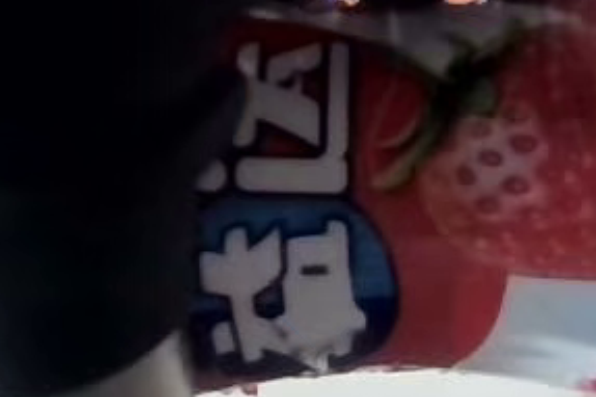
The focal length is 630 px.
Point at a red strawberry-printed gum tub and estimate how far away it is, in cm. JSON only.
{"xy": [497, 188], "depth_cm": 8.5}
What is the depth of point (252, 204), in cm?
8.1
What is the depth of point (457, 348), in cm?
8.8
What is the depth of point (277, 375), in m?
0.088
